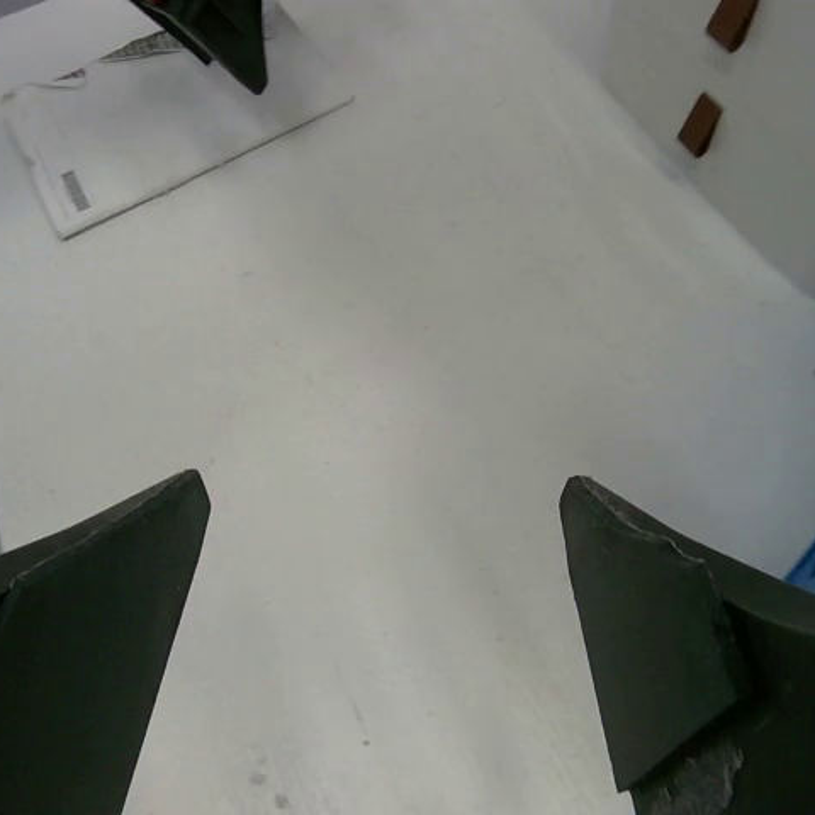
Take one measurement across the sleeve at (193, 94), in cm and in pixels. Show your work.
Actual span ~ 26.1 cm
Endpoints: (27, 169), (307, 43)
Span in pixels = sqrt((307 - 27)**2 + (169 - 43)**2) = 307 px
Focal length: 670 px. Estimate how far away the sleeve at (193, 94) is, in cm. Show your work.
Depth = focal length * actual span / span in pixels = 670 * 26.1 / 307 = 57.0 cm
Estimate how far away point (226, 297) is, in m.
0.465
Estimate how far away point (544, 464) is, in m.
0.384
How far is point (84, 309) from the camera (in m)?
0.474
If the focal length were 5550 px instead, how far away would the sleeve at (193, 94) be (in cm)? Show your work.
Depth = focal length * actual span / span in pixels = 5550 * 26.1 / 307 = 471.8 cm
